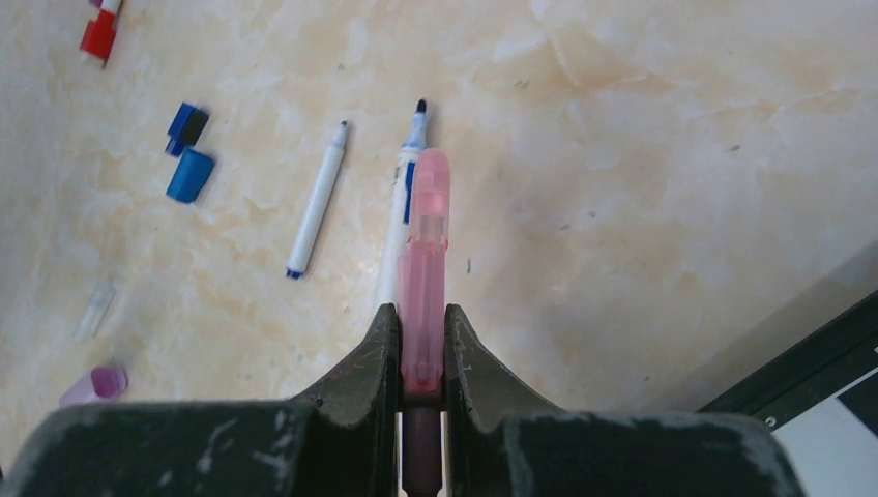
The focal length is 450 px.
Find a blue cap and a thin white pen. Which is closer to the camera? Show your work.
Blue cap: pixel (196, 165), depth: about 26.4 cm
Thin white pen: pixel (300, 254), depth: about 23.0 cm
Depths: 23.0 < 26.4
Closer: thin white pen
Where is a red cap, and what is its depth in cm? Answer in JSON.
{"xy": [98, 36], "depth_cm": 31.7}
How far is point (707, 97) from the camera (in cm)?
16.6
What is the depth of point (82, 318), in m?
0.31
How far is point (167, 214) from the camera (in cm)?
28.6
